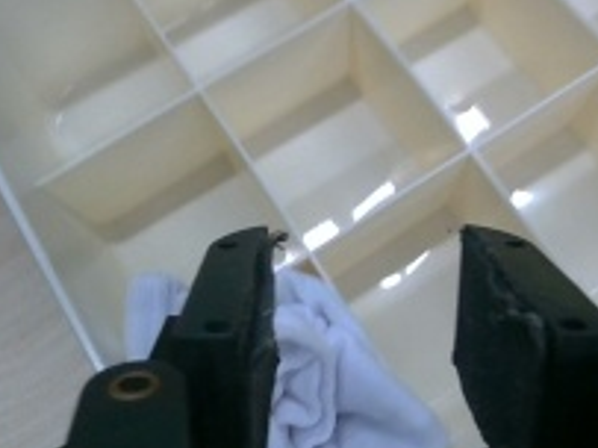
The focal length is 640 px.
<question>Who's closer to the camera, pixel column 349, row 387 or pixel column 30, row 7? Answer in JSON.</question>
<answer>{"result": "pixel column 349, row 387"}</answer>
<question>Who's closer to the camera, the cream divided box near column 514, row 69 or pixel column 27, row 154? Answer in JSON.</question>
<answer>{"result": "pixel column 27, row 154"}</answer>
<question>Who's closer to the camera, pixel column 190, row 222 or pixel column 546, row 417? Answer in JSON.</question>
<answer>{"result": "pixel column 546, row 417"}</answer>
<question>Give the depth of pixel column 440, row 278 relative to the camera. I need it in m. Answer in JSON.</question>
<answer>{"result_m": 0.23}</answer>
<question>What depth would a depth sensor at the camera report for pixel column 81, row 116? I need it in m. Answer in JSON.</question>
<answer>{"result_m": 0.25}</answer>
